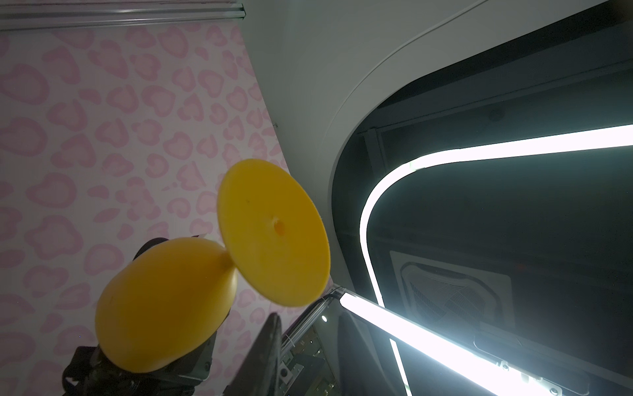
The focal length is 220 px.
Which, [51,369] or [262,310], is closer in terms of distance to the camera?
[51,369]

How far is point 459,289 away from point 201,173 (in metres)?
2.331

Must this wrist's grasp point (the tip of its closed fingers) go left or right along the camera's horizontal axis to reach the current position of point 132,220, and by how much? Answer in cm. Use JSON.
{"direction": "left", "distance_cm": 44.4}

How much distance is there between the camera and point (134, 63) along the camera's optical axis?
54.9 cm

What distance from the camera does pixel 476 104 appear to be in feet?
5.209

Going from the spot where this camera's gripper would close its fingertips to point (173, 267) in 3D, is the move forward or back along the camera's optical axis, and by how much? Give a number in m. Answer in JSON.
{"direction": "forward", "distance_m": 0.062}

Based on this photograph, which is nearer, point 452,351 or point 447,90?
point 452,351

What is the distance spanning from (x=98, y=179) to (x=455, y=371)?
96.4cm

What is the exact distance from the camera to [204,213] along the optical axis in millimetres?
668

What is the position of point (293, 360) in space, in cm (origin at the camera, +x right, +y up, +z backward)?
(-5.3, -56.8, -83.1)

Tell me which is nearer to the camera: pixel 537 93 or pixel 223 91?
pixel 223 91

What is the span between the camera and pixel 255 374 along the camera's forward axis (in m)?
0.063

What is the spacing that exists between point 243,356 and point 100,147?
705 millimetres

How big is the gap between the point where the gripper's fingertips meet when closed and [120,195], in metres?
0.649

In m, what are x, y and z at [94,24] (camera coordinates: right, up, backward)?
(-0.472, 0.360, -0.488)

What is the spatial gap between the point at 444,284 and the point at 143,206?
242.0cm

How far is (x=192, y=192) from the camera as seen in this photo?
0.646m

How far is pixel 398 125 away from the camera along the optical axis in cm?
210.7

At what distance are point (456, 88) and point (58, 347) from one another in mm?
2269

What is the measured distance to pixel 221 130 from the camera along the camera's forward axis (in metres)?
0.690

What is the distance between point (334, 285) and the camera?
968 mm

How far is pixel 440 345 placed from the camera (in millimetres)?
602

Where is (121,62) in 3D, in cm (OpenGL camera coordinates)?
(-45.0, 30.5, -53.4)

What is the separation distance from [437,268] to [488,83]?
4.841 feet

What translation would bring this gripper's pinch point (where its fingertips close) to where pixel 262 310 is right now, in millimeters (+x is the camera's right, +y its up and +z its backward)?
(-162, -325, -697)

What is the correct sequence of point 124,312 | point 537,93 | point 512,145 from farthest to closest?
point 537,93, point 512,145, point 124,312

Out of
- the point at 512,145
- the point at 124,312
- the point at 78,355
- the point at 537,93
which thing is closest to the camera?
the point at 124,312
